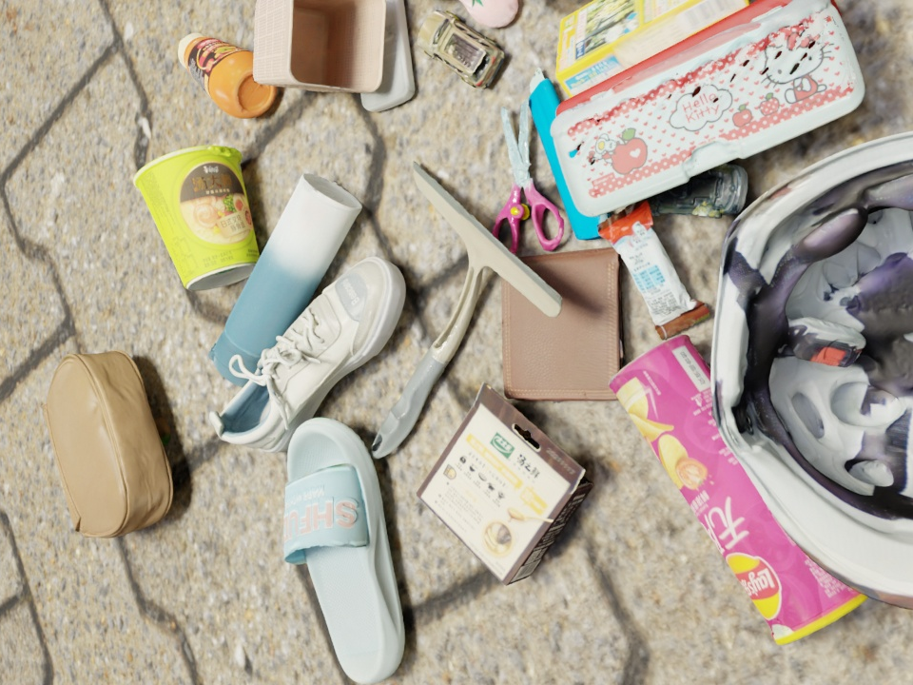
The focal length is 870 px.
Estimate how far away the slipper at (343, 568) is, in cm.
79.8
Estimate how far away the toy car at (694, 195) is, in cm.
64.9
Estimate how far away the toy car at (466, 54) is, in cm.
76.2
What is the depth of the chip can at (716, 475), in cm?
61.1
